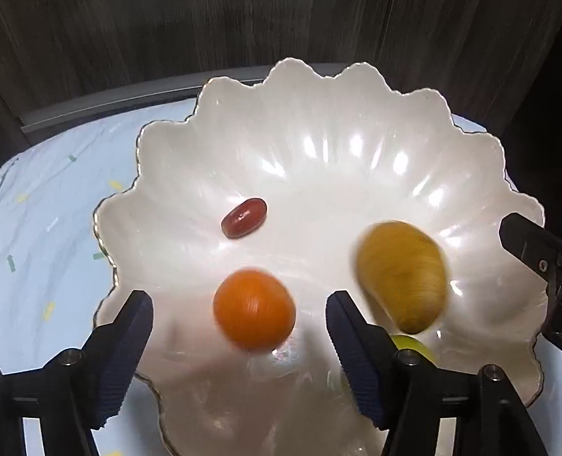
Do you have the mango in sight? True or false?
True.
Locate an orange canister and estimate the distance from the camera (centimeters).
I don't see any orange canister in this image.
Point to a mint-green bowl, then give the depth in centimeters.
I can't find the mint-green bowl in this picture.
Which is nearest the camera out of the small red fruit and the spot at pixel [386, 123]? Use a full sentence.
Measured from the camera, the closer of the small red fruit and the spot at pixel [386, 123] is the small red fruit.
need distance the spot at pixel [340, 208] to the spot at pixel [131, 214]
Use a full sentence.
The vector from the spot at pixel [340, 208] to the spot at pixel [131, 214] has a length of 14.6cm.
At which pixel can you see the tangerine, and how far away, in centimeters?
[254, 310], 15.0cm
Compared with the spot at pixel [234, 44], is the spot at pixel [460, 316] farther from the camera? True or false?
False.
